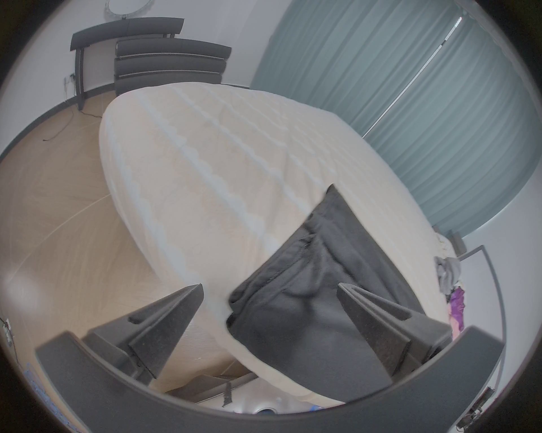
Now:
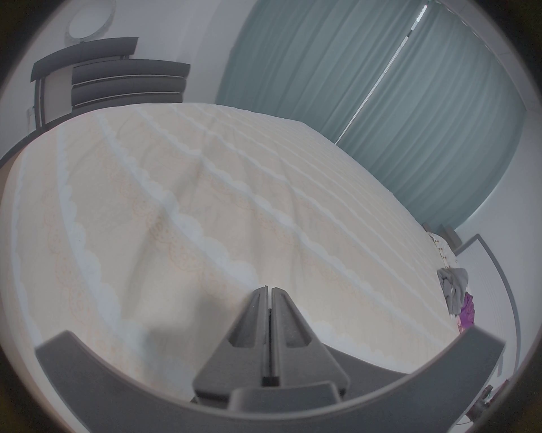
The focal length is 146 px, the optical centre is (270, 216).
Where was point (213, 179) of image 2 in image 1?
[298, 144]
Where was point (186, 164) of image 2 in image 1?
[282, 134]
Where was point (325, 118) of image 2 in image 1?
[356, 112]
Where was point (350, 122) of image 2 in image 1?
[378, 119]
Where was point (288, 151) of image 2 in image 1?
[328, 137]
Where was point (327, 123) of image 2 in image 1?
[357, 117]
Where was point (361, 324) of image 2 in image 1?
[368, 229]
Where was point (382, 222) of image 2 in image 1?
[389, 199]
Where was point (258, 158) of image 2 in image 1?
[313, 139]
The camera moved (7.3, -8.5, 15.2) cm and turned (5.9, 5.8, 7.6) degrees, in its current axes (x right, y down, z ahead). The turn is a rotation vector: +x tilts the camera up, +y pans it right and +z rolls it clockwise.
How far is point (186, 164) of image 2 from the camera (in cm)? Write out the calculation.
Match in image 1: (282, 134)
Lens distortion: too large to triangulate
Estimated depth ≈ 15.1 cm
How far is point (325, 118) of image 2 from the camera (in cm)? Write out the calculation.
Match in image 1: (356, 112)
Lens distortion: too large to triangulate
Estimated depth ≈ 118.2 cm
